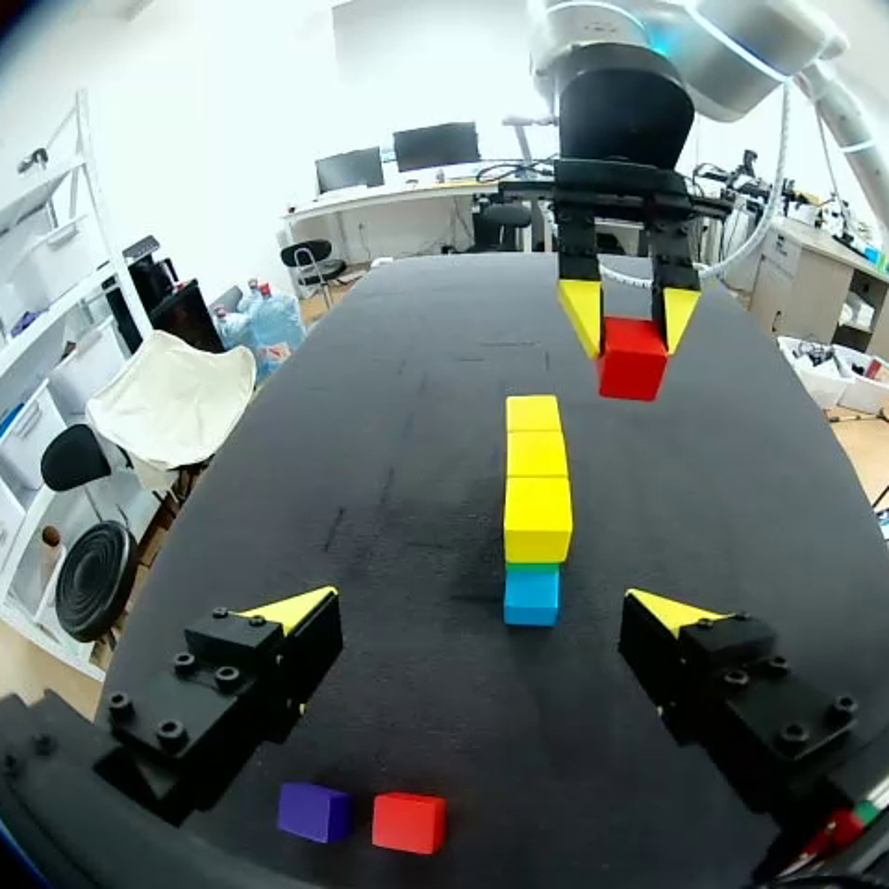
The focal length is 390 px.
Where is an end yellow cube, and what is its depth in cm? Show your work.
Location: (538, 523)
Endpoints: (538, 478), (538, 562)
Size in pixels = 562 - 478 = 84 px
True size ≈ 4.0 cm
Distance from the camera = focal length * true size / size in pixels = 390 * 4.0 / 84 = 18.6 cm
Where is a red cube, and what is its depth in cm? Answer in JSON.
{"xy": [632, 362], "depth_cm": 17.0}
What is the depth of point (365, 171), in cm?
240.0
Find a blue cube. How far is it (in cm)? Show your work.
Location: (532, 584)
Endpoints: (506, 594), (558, 594)
Size in pixels = 558 - 506 = 52 px
True size ≈ 2.9 cm
Distance from the camera = focal length * true size / size in pixels = 390 * 2.9 / 52 = 21.8 cm
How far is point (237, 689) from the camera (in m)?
0.05
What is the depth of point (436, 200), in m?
2.65
